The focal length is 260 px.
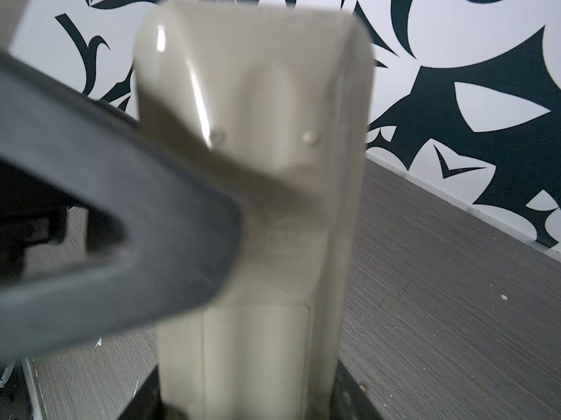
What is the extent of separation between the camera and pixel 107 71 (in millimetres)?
534

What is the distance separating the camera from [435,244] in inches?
18.52

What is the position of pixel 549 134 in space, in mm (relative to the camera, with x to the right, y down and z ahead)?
(363, -97, 407)

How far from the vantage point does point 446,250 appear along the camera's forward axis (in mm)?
464

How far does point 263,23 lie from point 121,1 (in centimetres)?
66.0

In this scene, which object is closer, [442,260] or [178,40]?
[178,40]

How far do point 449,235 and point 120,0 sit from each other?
2.477 feet

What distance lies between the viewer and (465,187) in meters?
0.523

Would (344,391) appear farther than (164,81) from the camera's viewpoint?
Yes

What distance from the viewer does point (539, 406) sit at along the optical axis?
13.68 inches

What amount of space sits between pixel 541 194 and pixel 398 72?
0.930 ft

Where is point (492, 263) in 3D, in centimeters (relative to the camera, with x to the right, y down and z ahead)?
(32.9, 8.0, 45.0)

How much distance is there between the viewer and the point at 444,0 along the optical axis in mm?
398

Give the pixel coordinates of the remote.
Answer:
(254, 220)

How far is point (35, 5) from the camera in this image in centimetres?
40.6

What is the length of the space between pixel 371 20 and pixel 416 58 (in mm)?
100

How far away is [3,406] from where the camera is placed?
32.4 centimetres
